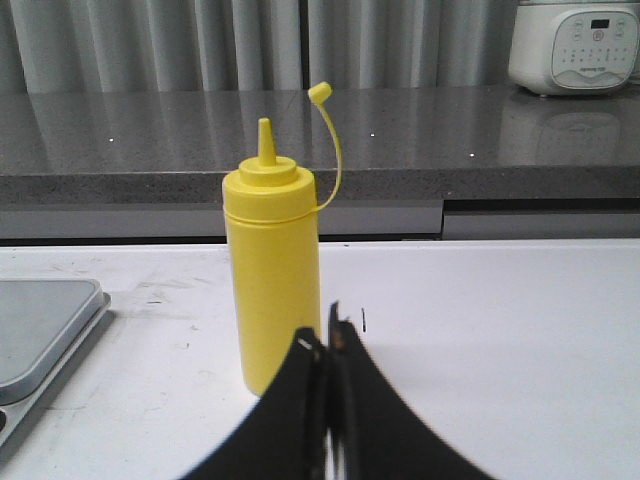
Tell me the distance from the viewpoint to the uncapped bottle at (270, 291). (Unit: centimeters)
32.2 cm
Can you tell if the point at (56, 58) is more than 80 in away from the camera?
no
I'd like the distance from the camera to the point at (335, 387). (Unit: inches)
3.5 in
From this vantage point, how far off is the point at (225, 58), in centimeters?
114.4 cm
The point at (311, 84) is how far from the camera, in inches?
44.6 in
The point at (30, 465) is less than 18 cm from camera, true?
no
